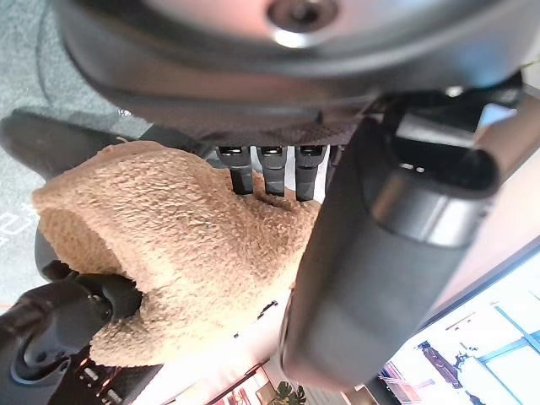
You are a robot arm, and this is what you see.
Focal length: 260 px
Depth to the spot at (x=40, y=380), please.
100 millimetres
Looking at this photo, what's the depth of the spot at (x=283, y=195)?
168 millimetres
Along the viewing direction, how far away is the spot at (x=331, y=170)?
136 millimetres
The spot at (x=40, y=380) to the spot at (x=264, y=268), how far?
104 millimetres
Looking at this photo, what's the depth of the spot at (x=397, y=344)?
70 millimetres
